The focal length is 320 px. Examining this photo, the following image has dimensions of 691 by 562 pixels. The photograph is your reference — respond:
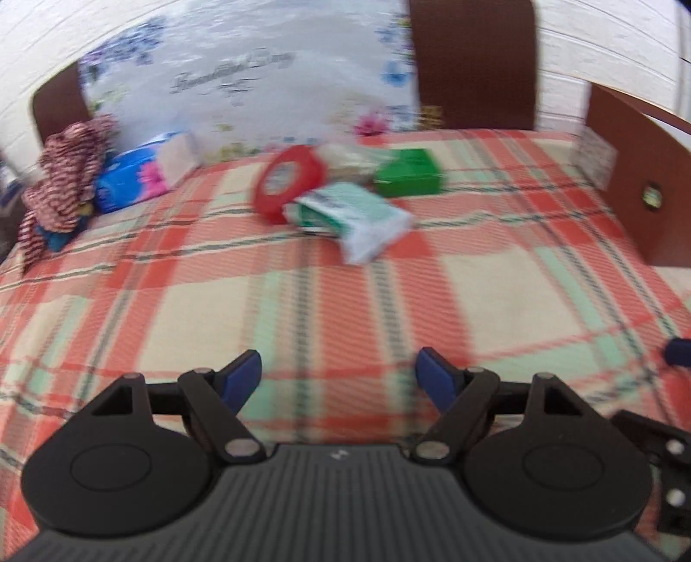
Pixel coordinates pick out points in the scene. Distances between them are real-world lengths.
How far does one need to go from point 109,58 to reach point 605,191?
25.34 inches

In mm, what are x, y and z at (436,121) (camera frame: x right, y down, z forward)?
(140, -220, 398)

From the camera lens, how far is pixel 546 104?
0.386 meters

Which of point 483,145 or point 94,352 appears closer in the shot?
point 94,352

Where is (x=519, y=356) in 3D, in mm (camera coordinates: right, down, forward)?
(96, 40, 145)

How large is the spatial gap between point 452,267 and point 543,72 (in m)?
0.433

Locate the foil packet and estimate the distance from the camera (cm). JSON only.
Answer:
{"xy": [352, 216], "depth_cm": 20.6}

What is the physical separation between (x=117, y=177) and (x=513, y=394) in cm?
44.9

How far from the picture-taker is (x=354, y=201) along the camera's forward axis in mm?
222

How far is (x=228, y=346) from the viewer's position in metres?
0.176

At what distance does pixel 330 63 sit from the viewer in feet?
1.128

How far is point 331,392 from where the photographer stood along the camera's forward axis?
0.482 ft

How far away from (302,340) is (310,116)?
0.334 m

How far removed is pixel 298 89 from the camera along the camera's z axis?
365mm

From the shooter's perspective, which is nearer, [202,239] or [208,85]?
[202,239]

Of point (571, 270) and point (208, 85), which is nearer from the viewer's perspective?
point (571, 270)

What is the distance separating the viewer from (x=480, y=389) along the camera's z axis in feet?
0.276

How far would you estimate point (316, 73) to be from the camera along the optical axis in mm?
352
